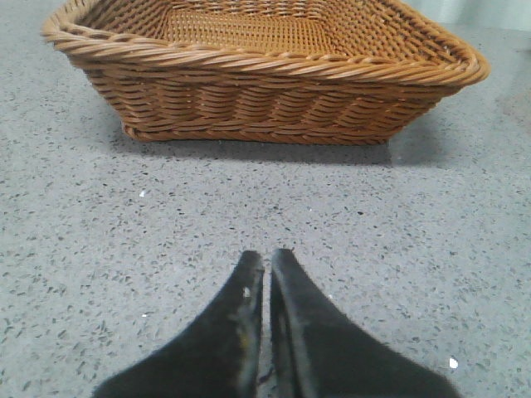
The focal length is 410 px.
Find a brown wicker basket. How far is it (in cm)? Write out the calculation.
Position in the image: (265, 92)
Opposite edges: (85, 72), (489, 72)
Span in the image = 489 − 85 = 404 px
Real span ≈ 21.2 cm
Depth = focal length × real span / span in the image = 410 × 21.2 / 404 = 21.5 cm
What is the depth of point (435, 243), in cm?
20.2
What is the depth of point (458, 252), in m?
0.199
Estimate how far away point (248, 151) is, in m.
0.251
